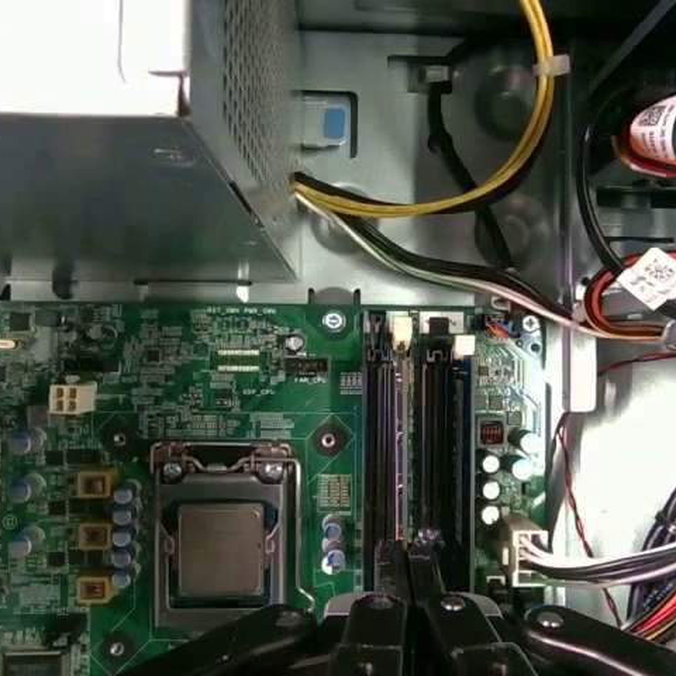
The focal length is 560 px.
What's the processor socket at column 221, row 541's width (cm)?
I'd put it at 3.1 cm.

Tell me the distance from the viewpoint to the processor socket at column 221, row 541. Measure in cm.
Maybe 19.6 cm.

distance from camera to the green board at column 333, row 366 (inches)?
8.1 in.

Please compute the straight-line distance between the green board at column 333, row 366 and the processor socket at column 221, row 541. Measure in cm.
7.3 cm or so.

